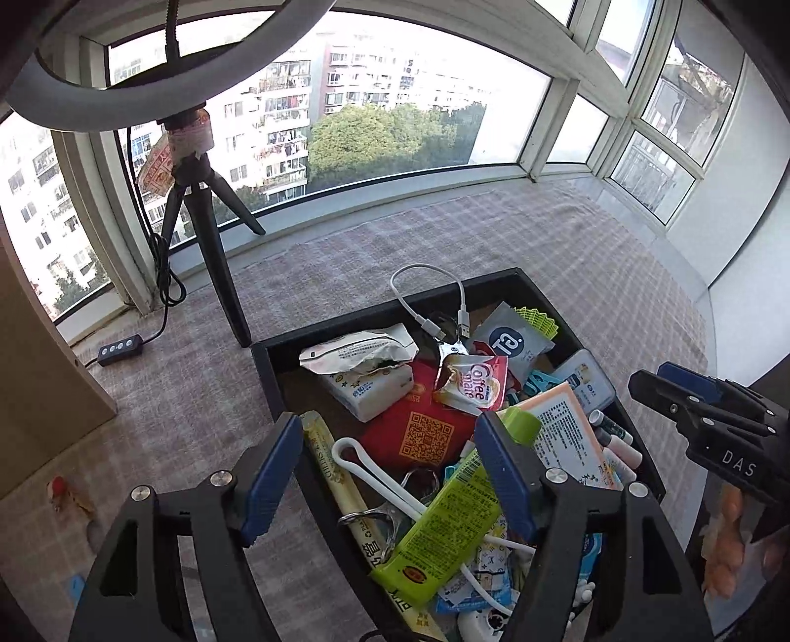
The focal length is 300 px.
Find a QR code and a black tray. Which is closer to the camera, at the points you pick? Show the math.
QR code: pixel (426, 440), depth ≈ 21.5 cm
Black tray: pixel (275, 355), depth ≈ 24.5 cm
Compare the depths: 21.5 < 24.5
Answer: QR code
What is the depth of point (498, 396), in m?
0.22
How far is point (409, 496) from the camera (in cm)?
18.1
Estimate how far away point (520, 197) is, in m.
0.59
